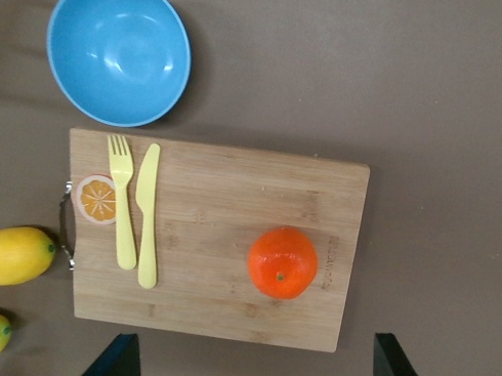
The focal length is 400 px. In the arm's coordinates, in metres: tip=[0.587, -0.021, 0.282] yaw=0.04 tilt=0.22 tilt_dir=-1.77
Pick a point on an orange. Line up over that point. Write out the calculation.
Orange: at (283, 259)
Spot straight below the gripper: (287, 169)
Offset right in the image ≈ -0.002 m
Offset up in the image ≈ -0.080 m
Image right, in the arm's axes = (cos(yaw), sin(yaw)) = (cos(0.04), sin(0.04)) = (0.999, 0.040)
Image up, in the arm's axes = (-sin(yaw), cos(yaw)) = (-0.040, 0.999)
Move = offset right × image right + offset up × image up = -0.002 × (0.999, 0.040) + (-0.080) × (-0.040, 0.999) = (0.001, -0.080) m
Target = tip + move = (0.587, -0.021) + (0.001, -0.080) = (0.588, -0.101) m
Distance to move = √(0.001² + (-0.080)²) = 0.080 m
Lined up to begin with (within 0.02 m)? 0.080 ≥ 0.02, so no
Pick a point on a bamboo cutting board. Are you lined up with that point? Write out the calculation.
Bamboo cutting board: at (221, 195)
Spot straight below the gripper: (287, 169)
Offset right in the image ≈ -0.073 m
Offset up in the image ≈ -0.029 m
Image right, in the arm's axes = (cos(yaw), sin(yaw)) = (cos(0.04), sin(0.04)) = (0.999, 0.040)
Image up, in the arm's axes = (-sin(yaw), cos(yaw)) = (-0.040, 0.999)
Move = offset right × image right + offset up × image up = -0.073 × (0.999, 0.040) + (-0.029) × (-0.040, 0.999) = (-0.072, -0.032) m
Target = tip + move = (0.587, -0.021) + (-0.072, -0.032) = (0.515, -0.053) m
Distance to move = √((-0.072)² + (-0.032)²) = 0.079 m
Lined up (within 0.02 m)? 0.079 ≥ 0.02, so no
